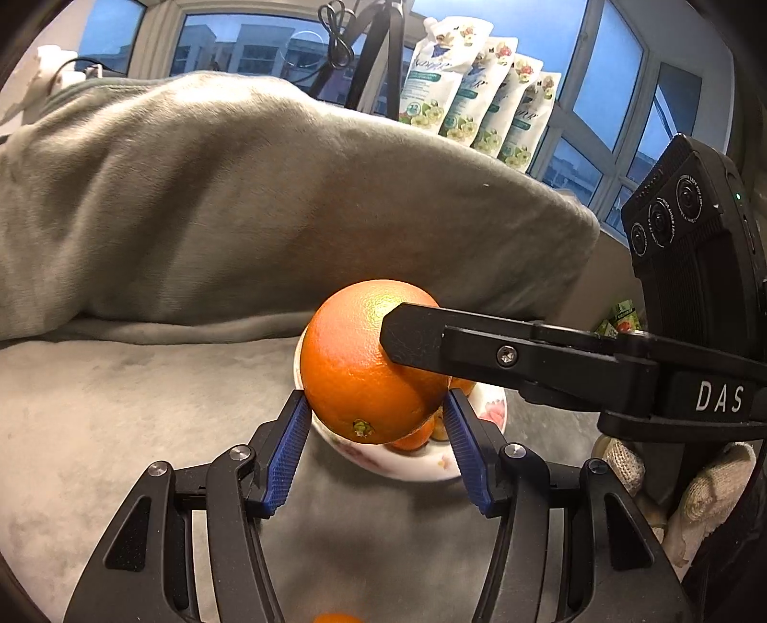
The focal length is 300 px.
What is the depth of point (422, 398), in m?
0.10
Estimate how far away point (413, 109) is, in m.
0.34
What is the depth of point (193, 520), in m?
0.12
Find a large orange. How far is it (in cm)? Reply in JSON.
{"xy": [368, 398], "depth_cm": 9.5}
